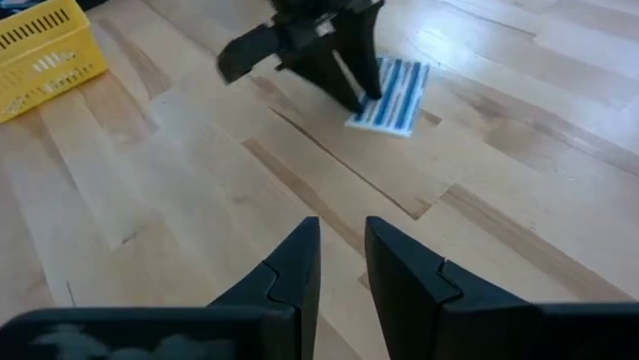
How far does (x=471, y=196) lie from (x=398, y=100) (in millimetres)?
110

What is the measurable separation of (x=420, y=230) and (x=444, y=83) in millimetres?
149

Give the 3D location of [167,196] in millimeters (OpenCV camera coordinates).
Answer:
(-124, 13, 283)

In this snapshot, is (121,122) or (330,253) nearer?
(330,253)

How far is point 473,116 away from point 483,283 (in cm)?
24.6

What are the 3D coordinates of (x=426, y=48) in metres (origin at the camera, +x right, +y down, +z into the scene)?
(0.105, -0.129, 0.342)

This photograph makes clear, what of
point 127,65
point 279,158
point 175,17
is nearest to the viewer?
point 279,158

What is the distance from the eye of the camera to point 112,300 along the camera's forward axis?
0.238m

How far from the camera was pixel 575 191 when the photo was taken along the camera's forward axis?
23.2cm

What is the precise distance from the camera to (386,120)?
0.295 m

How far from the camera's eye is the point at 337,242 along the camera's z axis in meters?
0.238

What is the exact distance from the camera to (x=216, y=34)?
1.364ft

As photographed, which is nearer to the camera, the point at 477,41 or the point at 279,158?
the point at 279,158

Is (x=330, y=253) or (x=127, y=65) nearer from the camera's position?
(x=330, y=253)

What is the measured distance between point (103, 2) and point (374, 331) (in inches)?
23.58

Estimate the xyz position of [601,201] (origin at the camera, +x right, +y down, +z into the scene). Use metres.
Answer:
(0.182, 0.014, 0.225)

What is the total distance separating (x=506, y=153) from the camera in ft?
0.844

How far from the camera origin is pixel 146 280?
243mm

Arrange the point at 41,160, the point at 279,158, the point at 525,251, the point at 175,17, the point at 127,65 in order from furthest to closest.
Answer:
the point at 175,17
the point at 127,65
the point at 41,160
the point at 279,158
the point at 525,251

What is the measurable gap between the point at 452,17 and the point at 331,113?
7.06 inches

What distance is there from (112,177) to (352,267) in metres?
0.226

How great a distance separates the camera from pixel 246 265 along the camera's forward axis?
0.238 m

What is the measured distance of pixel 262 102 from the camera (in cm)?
33.2
